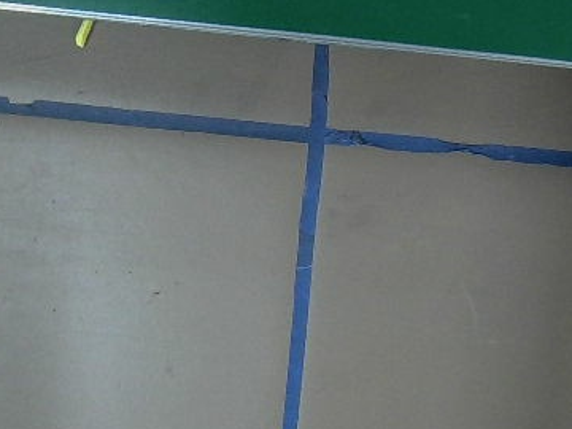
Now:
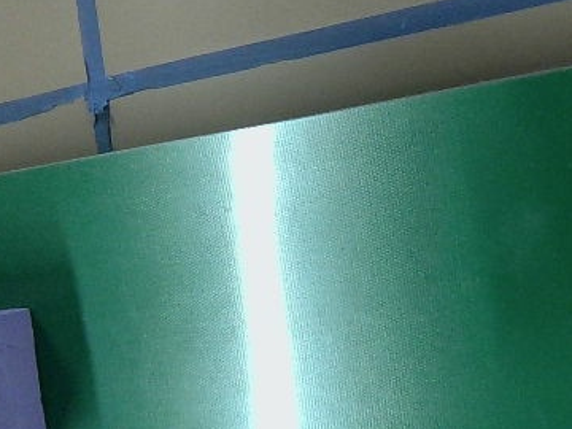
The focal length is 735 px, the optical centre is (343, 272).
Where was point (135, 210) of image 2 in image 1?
out of view
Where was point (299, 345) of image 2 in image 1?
out of view
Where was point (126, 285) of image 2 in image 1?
out of view
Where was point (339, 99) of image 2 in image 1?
out of view
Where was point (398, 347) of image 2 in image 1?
out of view
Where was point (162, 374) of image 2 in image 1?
out of view
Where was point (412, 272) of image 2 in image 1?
out of view
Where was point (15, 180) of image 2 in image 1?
out of view
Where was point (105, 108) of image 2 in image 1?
out of view
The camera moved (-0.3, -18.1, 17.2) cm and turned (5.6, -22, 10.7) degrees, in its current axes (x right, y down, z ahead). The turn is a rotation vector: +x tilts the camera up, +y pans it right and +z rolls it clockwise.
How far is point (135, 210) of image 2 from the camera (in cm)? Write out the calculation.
Same point in image 1: out of view, so can't triangulate
Depth by eye ≈ 25.1 cm
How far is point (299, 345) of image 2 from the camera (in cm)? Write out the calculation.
Same point in image 1: out of view, so can't triangulate
Depth by eye ≈ 23.7 cm
